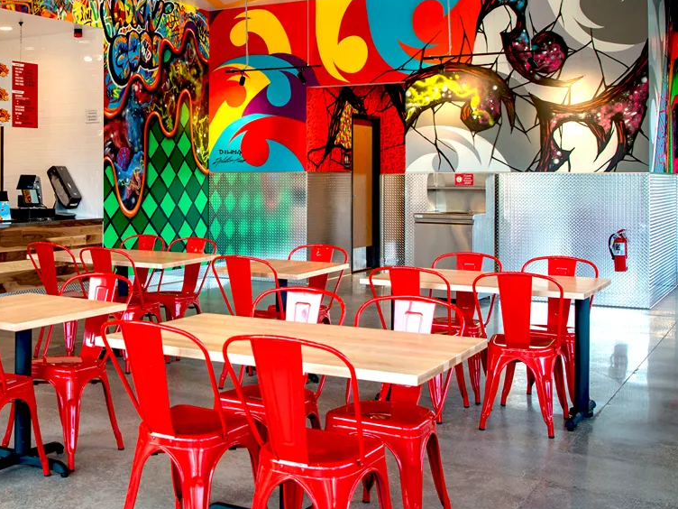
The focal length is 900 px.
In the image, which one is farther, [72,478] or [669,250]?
[669,250]

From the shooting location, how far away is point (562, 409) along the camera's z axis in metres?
5.61

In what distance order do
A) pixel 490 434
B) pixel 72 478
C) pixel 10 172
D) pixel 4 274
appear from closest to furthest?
1. pixel 72 478
2. pixel 490 434
3. pixel 4 274
4. pixel 10 172

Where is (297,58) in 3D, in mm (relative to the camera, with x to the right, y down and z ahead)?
(-528, -2465, 11263)

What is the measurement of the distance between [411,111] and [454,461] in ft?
22.0

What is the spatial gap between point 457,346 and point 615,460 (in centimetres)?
154

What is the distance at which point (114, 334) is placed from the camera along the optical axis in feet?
11.7

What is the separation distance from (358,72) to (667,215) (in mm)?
4054

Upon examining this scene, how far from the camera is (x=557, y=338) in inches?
208

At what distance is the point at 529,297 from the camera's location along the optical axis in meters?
5.07

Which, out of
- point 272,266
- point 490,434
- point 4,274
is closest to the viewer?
point 490,434

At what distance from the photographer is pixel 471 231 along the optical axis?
1038 cm

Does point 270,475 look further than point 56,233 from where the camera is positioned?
No

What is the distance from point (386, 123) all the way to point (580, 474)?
9.99m

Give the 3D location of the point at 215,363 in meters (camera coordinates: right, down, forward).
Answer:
(-0.94, 0.82, 6.77)

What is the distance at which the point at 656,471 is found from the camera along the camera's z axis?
4560 mm

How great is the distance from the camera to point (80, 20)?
9475 millimetres

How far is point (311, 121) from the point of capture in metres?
11.8

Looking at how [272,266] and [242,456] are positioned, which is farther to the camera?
[272,266]

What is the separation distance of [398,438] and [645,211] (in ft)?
23.8

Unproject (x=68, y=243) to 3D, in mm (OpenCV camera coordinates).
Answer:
(-2878, -118, 9356)

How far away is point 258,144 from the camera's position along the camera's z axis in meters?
11.7

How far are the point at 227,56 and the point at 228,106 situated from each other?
65 centimetres
